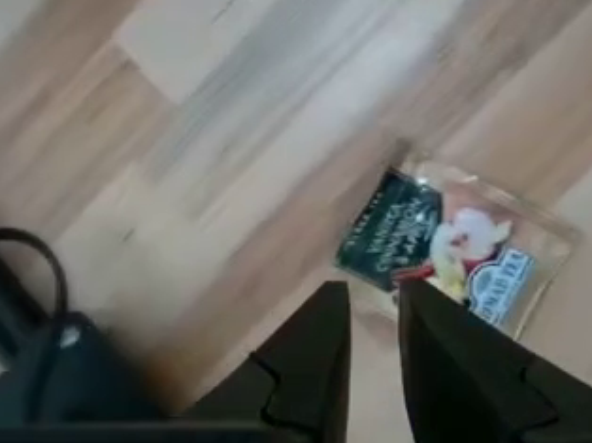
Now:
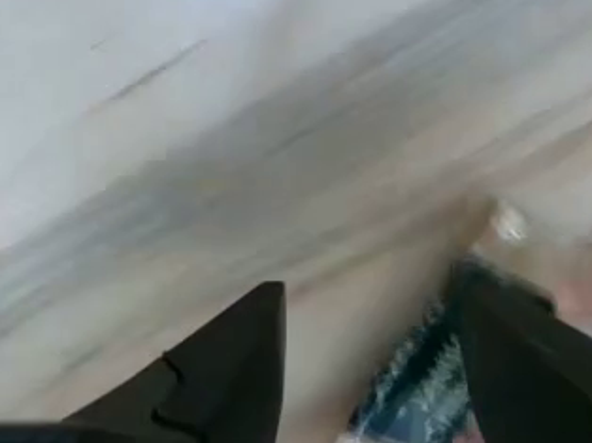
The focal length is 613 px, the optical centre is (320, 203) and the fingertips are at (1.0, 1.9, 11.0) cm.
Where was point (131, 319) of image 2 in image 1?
[245, 119]
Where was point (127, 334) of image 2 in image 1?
[245, 129]
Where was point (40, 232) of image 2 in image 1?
[196, 89]
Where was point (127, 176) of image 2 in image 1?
[231, 50]
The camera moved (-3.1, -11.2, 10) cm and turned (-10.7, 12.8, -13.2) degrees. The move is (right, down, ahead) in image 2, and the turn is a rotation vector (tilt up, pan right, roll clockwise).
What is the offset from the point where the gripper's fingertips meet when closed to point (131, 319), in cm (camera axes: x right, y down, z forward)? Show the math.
In image 1: (245, 119)
Lens distortion: small
Corrected for the turn = (245, 119) rotated by (10.7, -12.8, 13.2) degrees = (131, -43)
Disparity in y = -43 - 319 = -362 px
Pixels from centre = -43 - 203 = -246 px
Depth = (focal length × move down - pixels from centre × move ahead) / disparity = (613 × (-11.2) - (-246) × 10) / (-362) = (-6865.6 - (-2460)) / (-362) = -4405.6 / (-362) = 12.2 cm
Right of the camera = (x - centre x) × depth / focal length = (131 - 320) × 12.2 / 613 = -3.8 cm
Down from the camera = (y - centre y) × depth / focal length = (319 - 203) × 12.2 / 613 = 2.3 cm
From the fingertips = (right, down, depth) - fingertips = (-3.8, 2.3, 12.2) - (1.0, 1.9, 11.0) = (-4.8, 0.4, 1.2) cm
Is that point where the fingertips would close? maybe
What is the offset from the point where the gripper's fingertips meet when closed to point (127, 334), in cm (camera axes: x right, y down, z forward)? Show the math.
In image 1: (245, 129)
Lens distortion: small
Corrected for the turn = (245, 129) rotated by (10.7, -12.8, 13.2) degrees = (129, -32)
Disparity in y = -32 - 334 = -366 px
Pixels from centre = -32 - 203 = -235 px
Depth = (focal length × move down - pixels from centre × move ahead) / disparity = (613 × (-11.2) - (-235) × 10) / (-366) = (-6865.6 - (-2350)) / (-366) = -4515.6 / (-366) = 12.3 cm
Right of the camera = (x - centre x) × depth / focal length = (127 - 320) × 12.3 / 613 = -3.9 cm
Down from the camera = (y - centre y) × depth / focal length = (334 - 203) × 12.3 / 613 = 2.6 cm
From the fingertips = (right, down, depth) - fingertips = (-3.9, 2.6, 12.3) - (1.0, 1.9, 11.0) = (-4.9, 0.7, 1.3) cm
Is that point where the fingertips would close? maybe
